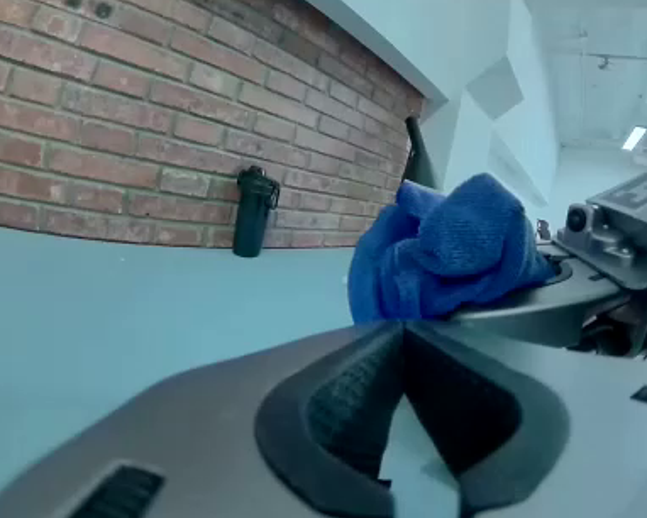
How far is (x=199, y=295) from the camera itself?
453 millimetres

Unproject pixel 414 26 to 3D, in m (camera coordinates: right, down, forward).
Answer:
(0.244, -0.738, 0.562)

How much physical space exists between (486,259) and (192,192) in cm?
62.9

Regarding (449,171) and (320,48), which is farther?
(449,171)

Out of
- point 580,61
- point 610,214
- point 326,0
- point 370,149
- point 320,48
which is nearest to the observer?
point 610,214

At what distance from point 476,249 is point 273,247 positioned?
27.38 inches

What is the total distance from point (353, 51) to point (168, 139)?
586mm

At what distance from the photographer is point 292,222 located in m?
0.77

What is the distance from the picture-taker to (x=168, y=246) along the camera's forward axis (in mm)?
597

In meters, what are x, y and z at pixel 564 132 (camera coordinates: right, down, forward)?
(4.285, -2.117, 2.854)

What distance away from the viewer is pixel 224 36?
1.502 feet

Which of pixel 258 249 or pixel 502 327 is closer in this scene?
pixel 502 327

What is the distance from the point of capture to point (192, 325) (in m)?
0.38

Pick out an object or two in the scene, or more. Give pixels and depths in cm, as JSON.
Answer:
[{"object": "bottle", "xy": [251, 212], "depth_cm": 62.1}, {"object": "cloth", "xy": [449, 249], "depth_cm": 10.7}]

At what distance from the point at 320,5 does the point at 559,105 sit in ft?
14.00

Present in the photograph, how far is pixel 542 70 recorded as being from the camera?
1.58 meters

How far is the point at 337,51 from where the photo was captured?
2.001ft

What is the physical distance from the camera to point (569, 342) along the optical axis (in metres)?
0.10
